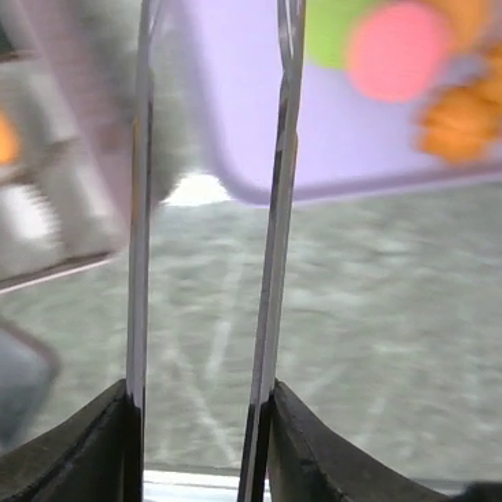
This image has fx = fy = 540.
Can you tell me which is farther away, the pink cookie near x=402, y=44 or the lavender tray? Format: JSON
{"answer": "lavender tray"}
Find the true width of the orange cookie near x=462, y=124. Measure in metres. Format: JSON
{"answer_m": 0.037}
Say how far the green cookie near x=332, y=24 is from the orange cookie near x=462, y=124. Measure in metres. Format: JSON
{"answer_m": 0.081}
